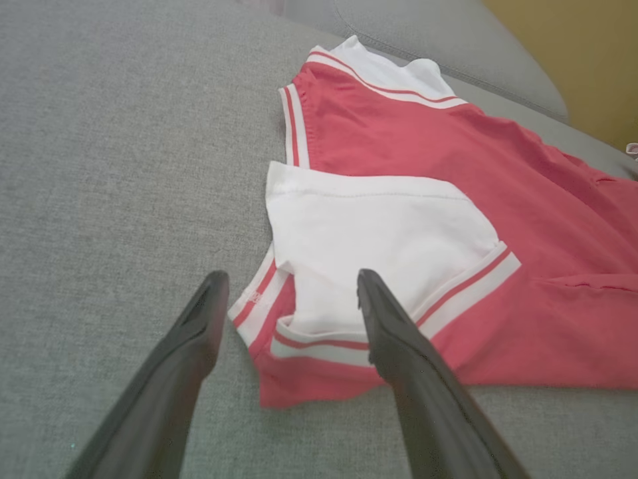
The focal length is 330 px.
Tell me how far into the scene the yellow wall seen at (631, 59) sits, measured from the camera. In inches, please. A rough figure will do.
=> 26
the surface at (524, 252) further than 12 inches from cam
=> No
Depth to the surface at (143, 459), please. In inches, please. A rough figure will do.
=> 2
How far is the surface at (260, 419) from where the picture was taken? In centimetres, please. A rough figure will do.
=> 13
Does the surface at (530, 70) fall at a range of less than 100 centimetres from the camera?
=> Yes
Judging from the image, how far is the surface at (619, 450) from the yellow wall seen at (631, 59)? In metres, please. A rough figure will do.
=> 0.80
